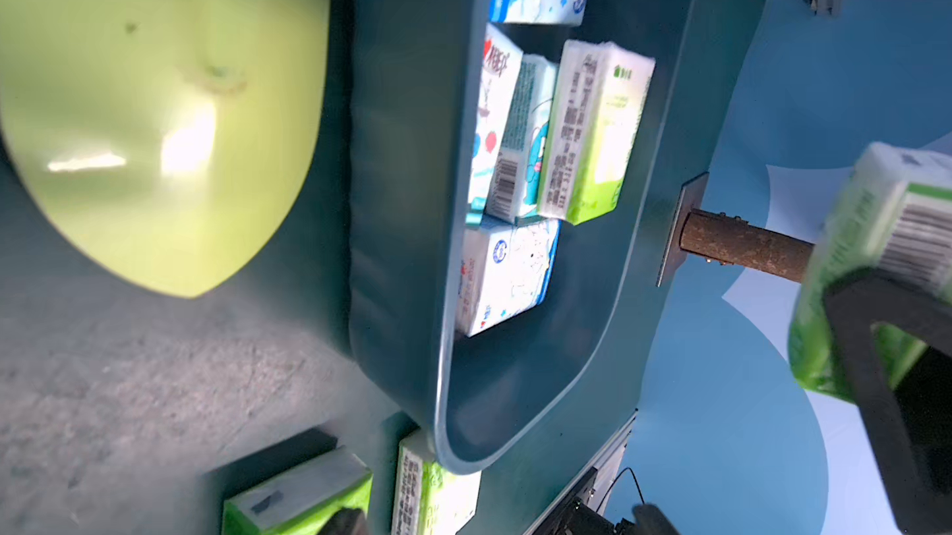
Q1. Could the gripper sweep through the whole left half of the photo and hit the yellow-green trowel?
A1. yes

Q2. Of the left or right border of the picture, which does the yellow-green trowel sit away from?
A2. right

